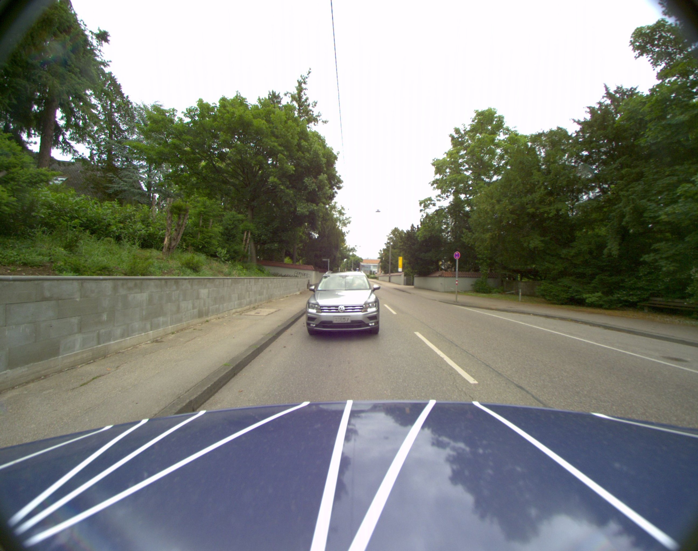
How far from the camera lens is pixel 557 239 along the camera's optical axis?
13.7 metres

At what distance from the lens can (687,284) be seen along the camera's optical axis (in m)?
9.49

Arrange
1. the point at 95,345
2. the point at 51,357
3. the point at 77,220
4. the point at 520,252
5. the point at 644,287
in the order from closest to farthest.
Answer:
1. the point at 51,357
2. the point at 95,345
3. the point at 77,220
4. the point at 644,287
5. the point at 520,252

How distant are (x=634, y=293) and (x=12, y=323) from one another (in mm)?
18489

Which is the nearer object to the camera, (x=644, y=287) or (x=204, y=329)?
(x=204, y=329)

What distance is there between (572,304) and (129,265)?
62.3 feet

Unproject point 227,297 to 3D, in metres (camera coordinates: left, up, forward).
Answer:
(3.90, -0.61, 7.78)

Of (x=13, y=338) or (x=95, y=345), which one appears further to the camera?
(x=95, y=345)

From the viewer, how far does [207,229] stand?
1101 centimetres

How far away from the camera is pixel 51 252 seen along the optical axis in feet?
17.1

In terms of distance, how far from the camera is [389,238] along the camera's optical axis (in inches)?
2484

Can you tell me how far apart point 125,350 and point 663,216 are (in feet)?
47.3

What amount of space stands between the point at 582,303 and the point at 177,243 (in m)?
19.6

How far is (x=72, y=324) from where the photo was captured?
344cm

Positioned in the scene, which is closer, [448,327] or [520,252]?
[448,327]

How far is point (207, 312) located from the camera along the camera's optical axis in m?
6.70

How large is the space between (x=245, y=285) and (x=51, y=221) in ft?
16.6

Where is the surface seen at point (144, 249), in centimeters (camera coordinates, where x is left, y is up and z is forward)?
(805, 112, 957)

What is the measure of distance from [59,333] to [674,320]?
17.4 meters

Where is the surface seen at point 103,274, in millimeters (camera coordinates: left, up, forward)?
(4898, 65, 4864)

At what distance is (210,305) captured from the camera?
681cm

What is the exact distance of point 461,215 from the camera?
25.6m

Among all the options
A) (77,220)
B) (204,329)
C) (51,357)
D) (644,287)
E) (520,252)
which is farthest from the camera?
(520,252)
